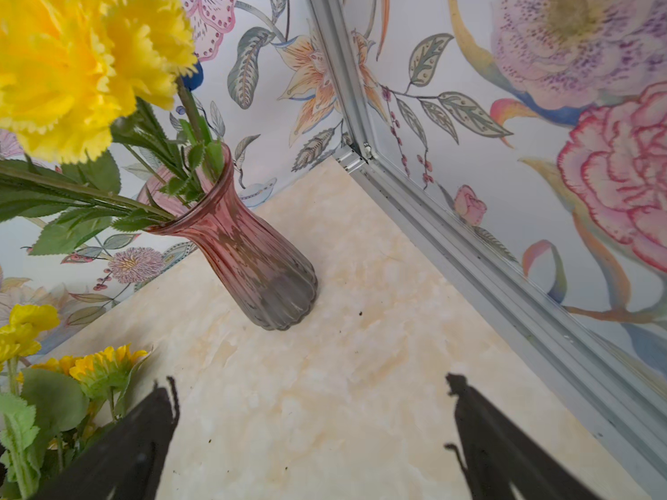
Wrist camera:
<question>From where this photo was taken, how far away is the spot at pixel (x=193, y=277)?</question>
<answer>501 millimeters</answer>
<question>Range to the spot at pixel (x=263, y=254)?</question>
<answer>302 millimeters</answer>
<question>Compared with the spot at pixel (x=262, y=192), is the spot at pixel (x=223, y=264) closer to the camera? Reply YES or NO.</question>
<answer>YES</answer>
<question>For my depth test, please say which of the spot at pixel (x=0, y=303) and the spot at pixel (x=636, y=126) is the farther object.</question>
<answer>the spot at pixel (x=0, y=303)</answer>
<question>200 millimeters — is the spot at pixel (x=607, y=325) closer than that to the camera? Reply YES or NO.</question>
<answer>NO</answer>
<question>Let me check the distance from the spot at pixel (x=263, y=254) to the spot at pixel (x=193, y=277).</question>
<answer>264 millimeters</answer>
